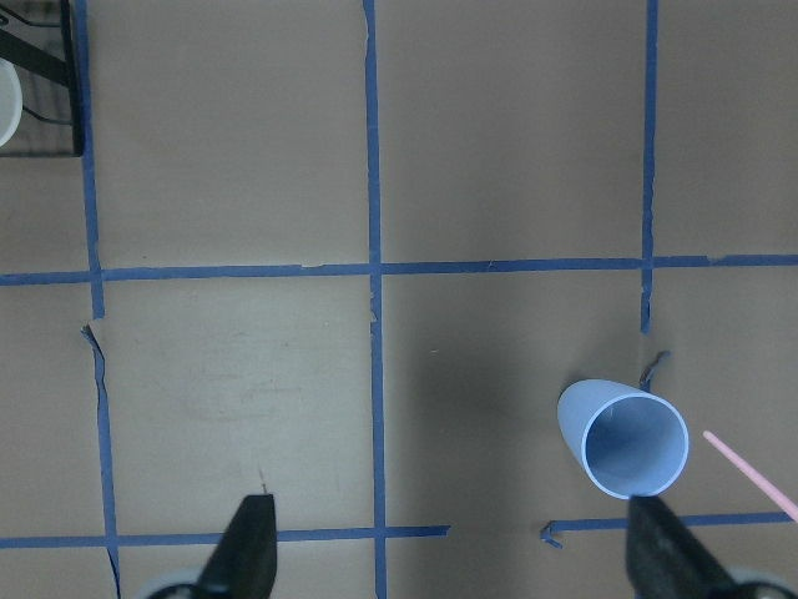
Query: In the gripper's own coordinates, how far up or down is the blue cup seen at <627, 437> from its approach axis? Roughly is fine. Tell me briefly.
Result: It's 4 inches down in the gripper's frame.
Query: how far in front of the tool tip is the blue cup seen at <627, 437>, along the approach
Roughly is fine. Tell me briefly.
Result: 13 inches ahead.
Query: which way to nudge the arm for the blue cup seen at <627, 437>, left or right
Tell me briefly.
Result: Right, no doubt.
